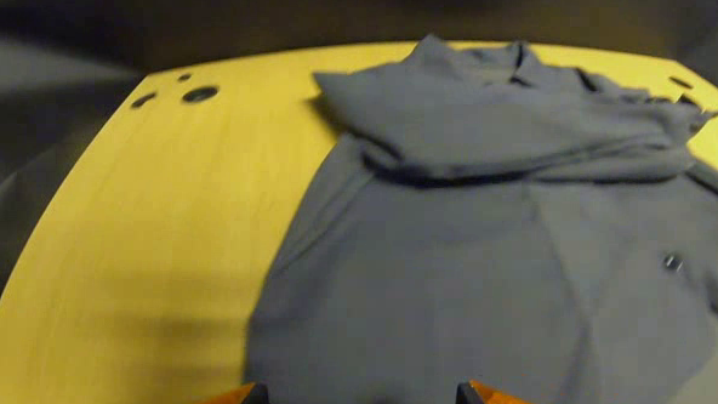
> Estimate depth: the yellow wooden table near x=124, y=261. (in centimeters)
I'd say 26.8 centimeters.
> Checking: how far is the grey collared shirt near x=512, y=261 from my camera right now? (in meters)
Looks like 0.239 meters.
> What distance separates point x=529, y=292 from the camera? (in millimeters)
220 millimeters from the camera.
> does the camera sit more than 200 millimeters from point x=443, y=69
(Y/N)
Y.
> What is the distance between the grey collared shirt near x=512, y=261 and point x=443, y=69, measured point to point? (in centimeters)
About 32.5 centimeters, straight-line.
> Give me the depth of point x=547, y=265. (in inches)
9.2 inches from the camera.
